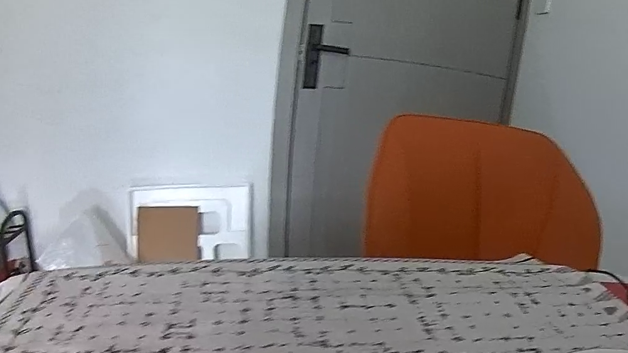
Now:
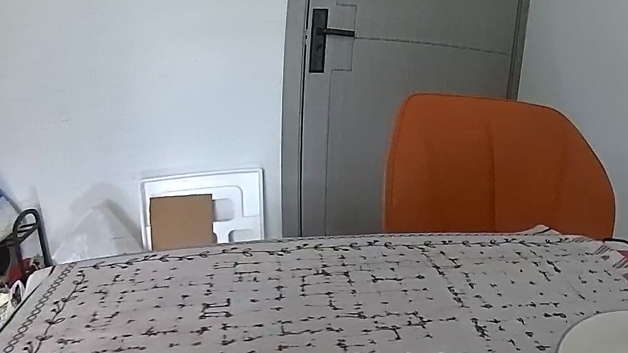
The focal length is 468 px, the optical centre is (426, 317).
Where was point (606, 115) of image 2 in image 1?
[597, 143]
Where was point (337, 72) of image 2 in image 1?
[330, 89]
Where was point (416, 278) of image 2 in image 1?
[387, 307]
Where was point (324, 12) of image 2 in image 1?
[320, 28]
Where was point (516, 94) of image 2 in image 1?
[508, 118]
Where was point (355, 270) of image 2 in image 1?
[324, 295]
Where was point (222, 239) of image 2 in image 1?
[206, 252]
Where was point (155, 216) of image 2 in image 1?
[142, 225]
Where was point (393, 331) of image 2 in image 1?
out of view
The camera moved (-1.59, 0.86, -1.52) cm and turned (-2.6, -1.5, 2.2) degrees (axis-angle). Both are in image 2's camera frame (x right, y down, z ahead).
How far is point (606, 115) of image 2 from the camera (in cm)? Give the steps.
In image 1: (597, 143)
Lens distortion: too large to triangulate
Depth by eye ≈ 119.7 cm
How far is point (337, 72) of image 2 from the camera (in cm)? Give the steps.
In image 1: (330, 89)
Lens distortion: too large to triangulate
Depth by eye ≈ 144.1 cm
